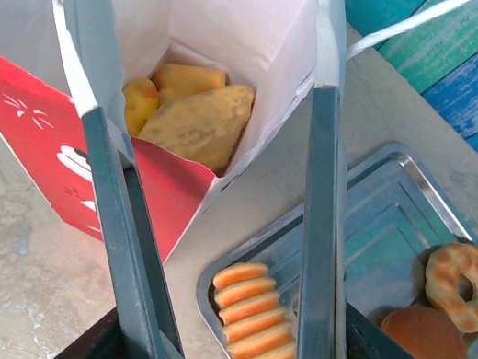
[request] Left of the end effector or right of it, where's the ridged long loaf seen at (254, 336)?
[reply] right
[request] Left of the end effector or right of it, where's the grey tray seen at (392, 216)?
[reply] right
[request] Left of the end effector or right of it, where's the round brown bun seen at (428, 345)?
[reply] right
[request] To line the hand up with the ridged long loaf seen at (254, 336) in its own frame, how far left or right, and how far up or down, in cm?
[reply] right: 2.1, down: 18.9
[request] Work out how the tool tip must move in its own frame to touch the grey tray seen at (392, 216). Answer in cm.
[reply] right: 20.4, down: 16.1, forward: 32.4
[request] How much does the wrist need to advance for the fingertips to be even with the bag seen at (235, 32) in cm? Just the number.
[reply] 28.9
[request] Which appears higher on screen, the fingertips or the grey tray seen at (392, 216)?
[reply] the grey tray seen at (392, 216)
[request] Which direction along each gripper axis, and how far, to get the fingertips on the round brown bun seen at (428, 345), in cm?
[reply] right: 20.1, down: 22.8, forward: 18.3
